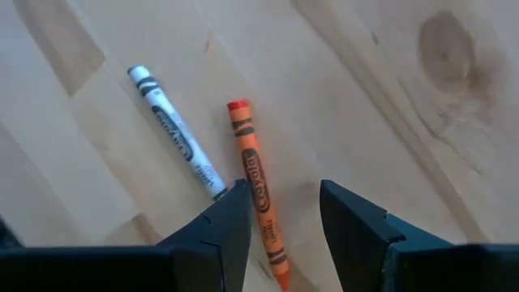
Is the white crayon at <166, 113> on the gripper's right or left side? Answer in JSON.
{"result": "left"}
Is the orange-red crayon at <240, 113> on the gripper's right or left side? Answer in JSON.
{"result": "left"}
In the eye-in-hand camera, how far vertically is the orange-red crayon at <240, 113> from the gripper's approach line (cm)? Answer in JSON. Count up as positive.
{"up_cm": 2.9}
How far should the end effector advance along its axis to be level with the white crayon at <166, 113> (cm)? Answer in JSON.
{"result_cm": 2.0}
